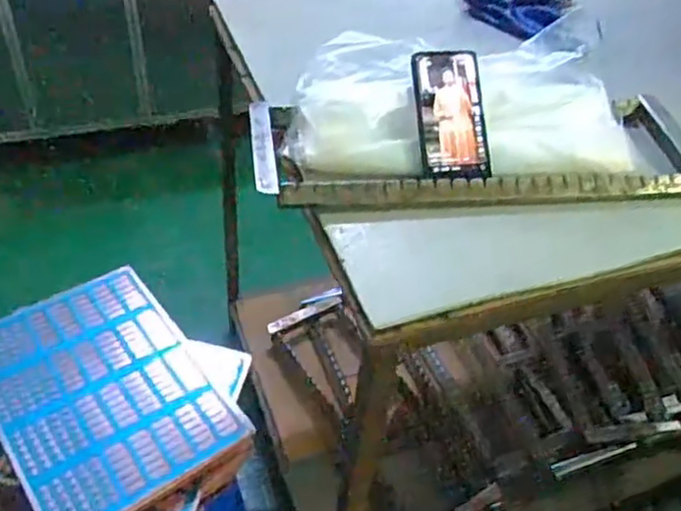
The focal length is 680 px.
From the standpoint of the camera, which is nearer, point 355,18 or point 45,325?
point 45,325

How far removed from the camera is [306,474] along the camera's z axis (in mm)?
1289

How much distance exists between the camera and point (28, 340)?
2.951 ft

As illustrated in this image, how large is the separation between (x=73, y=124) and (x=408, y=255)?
143.2 centimetres

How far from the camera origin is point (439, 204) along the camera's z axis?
760 millimetres

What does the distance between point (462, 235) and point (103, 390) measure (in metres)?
0.485

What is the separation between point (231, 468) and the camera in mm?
825

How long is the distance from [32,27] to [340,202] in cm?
135.2

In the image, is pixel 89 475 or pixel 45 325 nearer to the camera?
pixel 89 475

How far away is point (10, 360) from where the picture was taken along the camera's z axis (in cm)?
87.4

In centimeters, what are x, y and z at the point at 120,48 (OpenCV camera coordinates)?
(-60.1, -56.6, 185.4)

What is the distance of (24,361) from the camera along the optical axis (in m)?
0.879

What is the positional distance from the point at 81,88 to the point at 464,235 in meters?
1.412

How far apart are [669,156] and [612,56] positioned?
73.3cm

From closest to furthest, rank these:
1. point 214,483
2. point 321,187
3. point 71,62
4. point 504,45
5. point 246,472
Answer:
point 321,187 → point 214,483 → point 504,45 → point 246,472 → point 71,62

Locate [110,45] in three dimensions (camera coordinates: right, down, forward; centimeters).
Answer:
(-62.3, -57.0, 184.1)

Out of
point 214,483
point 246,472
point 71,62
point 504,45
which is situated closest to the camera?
point 214,483

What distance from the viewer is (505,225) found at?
787 mm

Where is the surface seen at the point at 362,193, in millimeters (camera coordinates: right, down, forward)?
(24, -68, 739)

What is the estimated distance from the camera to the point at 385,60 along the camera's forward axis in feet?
2.843

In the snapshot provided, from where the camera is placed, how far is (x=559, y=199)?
31.05 inches

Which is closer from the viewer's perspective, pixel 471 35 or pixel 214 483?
pixel 214 483

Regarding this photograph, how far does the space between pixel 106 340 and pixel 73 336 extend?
45 millimetres
